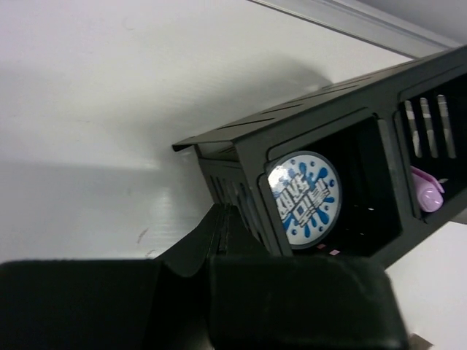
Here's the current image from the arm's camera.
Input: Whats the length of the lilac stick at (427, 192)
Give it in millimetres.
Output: 25 millimetres
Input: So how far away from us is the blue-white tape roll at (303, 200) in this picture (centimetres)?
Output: 18.0 centimetres
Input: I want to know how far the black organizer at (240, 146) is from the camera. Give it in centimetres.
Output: 12.4 centimetres
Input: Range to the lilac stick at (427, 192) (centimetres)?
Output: 17.7 centimetres
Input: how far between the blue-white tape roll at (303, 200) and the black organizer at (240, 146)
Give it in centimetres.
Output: 7.5 centimetres
